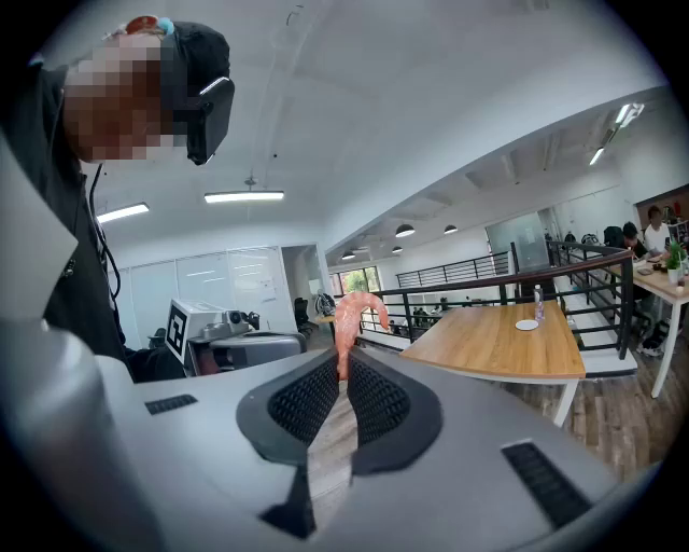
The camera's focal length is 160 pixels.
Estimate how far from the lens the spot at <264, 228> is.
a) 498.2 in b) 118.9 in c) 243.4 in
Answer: b
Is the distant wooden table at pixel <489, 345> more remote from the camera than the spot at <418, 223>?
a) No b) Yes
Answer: a
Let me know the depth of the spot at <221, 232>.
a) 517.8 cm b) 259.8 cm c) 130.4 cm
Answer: b
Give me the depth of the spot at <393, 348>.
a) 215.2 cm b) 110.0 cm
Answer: a
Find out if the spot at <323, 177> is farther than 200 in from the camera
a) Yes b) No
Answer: b
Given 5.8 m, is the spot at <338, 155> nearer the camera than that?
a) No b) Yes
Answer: b
